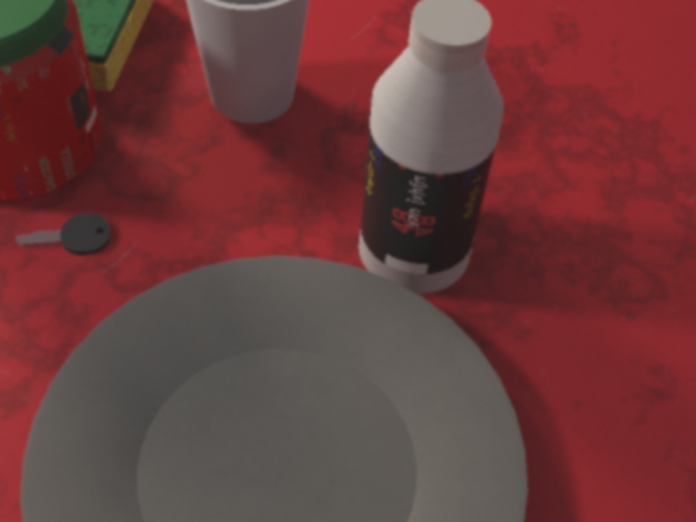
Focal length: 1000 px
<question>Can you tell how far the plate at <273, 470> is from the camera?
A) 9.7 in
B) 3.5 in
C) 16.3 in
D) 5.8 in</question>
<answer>C</answer>
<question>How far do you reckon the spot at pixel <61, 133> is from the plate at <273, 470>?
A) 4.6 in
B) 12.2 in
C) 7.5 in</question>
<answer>C</answer>
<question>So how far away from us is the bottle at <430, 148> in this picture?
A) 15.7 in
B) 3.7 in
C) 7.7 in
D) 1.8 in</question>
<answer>A</answer>
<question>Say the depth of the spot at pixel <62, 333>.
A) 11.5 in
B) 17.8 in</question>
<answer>B</answer>
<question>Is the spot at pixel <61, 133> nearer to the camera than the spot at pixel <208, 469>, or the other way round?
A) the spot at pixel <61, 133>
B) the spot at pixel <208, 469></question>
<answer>B</answer>
